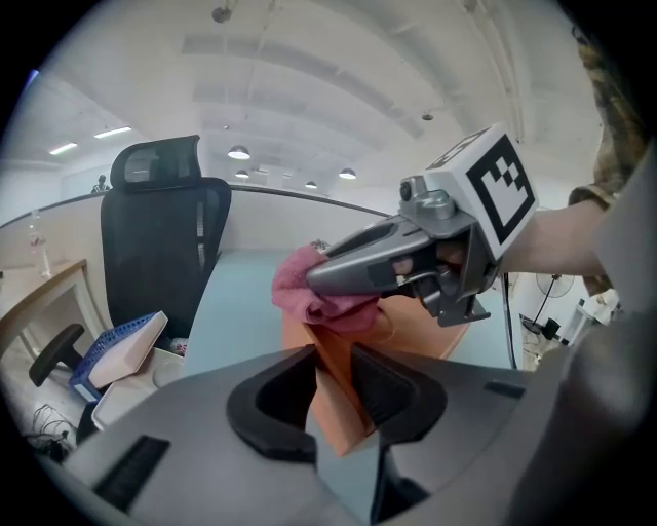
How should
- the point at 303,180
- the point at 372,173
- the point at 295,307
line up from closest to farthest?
the point at 295,307
the point at 372,173
the point at 303,180

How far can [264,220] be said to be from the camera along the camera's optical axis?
0.591 meters

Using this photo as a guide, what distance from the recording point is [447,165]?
0.077 m

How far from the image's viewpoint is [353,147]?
12.943 feet

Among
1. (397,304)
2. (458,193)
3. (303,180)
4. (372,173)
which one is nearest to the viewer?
(458,193)

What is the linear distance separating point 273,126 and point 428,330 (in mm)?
5088

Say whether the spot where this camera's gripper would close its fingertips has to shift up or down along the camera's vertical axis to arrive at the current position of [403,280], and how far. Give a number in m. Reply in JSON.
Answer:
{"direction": "up", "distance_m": 0.042}

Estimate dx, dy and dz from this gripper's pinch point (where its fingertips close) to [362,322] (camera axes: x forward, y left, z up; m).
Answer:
(0.033, -0.023, -0.002)

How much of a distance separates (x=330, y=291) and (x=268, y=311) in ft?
0.629

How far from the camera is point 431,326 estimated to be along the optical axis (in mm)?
157

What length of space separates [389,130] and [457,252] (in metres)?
4.809

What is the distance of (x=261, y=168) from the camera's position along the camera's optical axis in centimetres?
478.8

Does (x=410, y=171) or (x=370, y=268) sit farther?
(x=410, y=171)

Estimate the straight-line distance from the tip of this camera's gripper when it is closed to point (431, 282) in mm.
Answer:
84

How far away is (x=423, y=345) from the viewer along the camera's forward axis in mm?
134

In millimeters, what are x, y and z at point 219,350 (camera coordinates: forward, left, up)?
(164, 149, -114)

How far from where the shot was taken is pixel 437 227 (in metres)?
0.083

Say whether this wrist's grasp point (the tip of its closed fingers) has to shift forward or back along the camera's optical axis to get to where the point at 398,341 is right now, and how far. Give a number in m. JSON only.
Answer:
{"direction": "forward", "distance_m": 0.027}

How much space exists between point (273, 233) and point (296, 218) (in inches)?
4.69

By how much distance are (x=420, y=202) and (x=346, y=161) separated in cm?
574.0

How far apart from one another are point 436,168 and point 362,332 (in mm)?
156

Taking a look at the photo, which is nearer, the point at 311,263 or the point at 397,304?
the point at 311,263

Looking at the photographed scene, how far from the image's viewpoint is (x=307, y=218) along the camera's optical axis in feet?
2.230

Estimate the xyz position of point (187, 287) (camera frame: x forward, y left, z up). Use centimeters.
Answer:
(36.8, 43.7, -6.7)

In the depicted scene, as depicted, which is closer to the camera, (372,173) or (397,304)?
(397,304)

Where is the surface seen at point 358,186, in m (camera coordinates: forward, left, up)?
(4.981, -0.952, 2.736)

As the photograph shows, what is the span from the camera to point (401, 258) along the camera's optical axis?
0.323ft
